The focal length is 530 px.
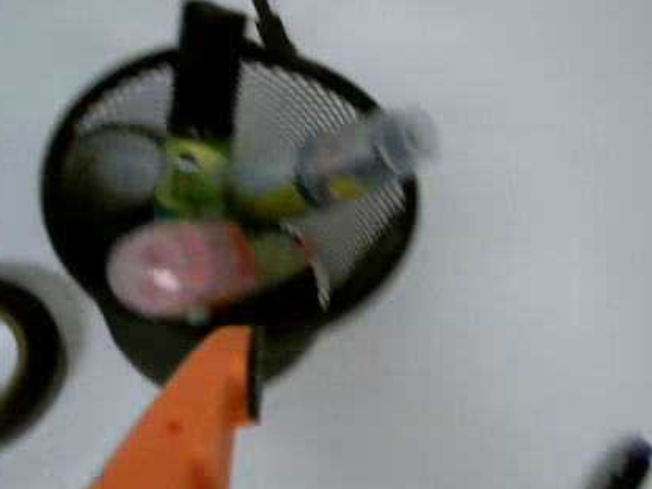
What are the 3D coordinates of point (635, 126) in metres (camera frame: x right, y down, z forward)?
(0.186, -0.071, 0.320)

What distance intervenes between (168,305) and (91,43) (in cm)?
20.8

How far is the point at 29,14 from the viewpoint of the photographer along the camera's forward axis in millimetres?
258

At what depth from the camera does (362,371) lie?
22.4 centimetres

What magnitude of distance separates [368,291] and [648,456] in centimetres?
17.3

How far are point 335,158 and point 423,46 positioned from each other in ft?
0.684

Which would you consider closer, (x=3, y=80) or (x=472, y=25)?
(x=3, y=80)

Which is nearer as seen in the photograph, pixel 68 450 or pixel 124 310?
pixel 124 310

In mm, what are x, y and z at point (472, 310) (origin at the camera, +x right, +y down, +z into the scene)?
(66, 30, 246)

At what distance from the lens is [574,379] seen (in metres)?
0.242

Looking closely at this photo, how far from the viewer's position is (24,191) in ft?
0.731

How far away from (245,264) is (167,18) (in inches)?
7.97

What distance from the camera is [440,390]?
0.227m

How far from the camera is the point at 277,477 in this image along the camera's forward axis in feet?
0.660

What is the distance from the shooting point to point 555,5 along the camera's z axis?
353 mm

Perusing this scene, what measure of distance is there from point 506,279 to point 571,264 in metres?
0.038

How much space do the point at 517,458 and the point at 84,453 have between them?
0.540ft

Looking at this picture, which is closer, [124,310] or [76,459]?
[124,310]

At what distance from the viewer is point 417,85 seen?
0.974ft

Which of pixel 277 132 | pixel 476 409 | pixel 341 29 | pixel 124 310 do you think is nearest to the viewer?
pixel 124 310

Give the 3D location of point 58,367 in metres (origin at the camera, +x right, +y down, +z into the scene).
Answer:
(-0.093, 0.042, 0.190)

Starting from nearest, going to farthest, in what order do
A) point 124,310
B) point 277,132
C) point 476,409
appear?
point 124,310
point 277,132
point 476,409

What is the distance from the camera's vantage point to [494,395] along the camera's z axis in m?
0.232
